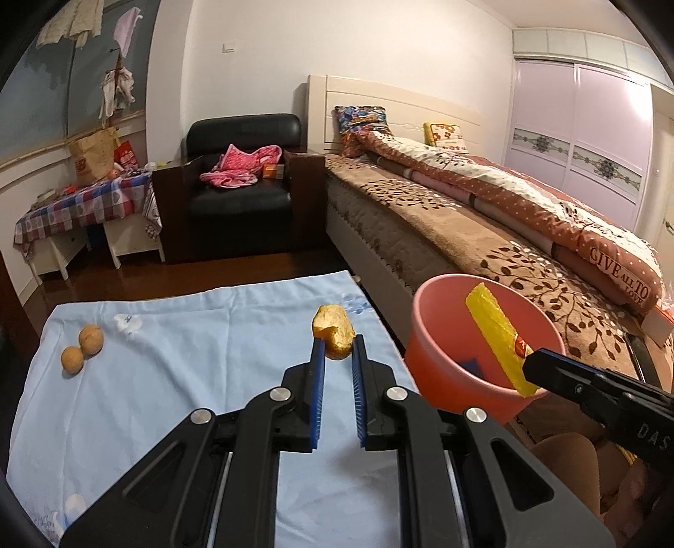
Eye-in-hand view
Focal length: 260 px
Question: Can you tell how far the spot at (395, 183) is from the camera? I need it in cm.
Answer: Looks like 94.5 centimeters.

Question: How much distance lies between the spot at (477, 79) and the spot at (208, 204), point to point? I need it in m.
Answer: About 2.673 meters, straight-line.

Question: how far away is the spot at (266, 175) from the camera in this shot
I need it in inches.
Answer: 56.4 inches from the camera.

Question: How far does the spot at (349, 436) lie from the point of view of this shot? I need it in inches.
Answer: I'd estimate 7.5 inches.

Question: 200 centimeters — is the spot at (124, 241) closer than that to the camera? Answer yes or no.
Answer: Yes.

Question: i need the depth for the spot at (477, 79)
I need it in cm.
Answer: It's 172.7 centimeters away.

